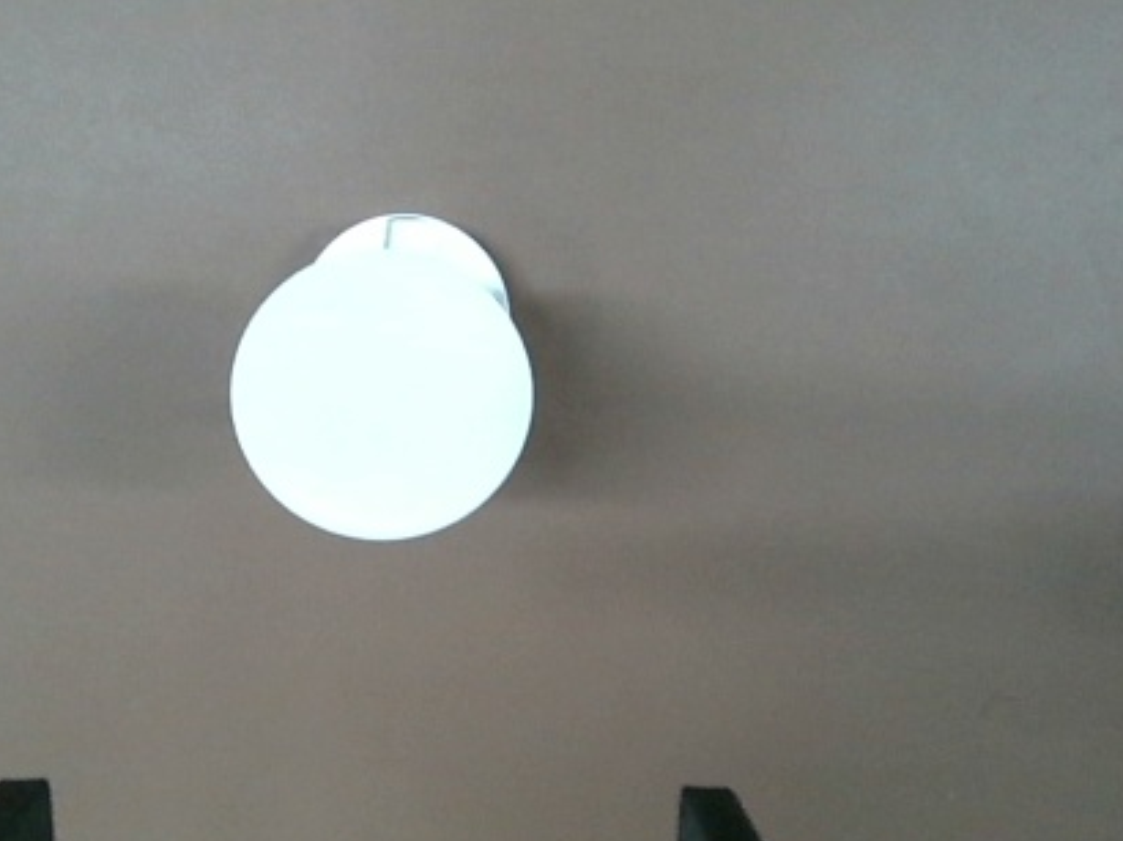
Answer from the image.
- Can the hand, opened 20 centimeters, get around the white round disc at (379,379)? (yes/no)
= yes
- what is distance of the white round disc at (379,379) to the camera
Give it in centimeters. Digits only.
= 40.8
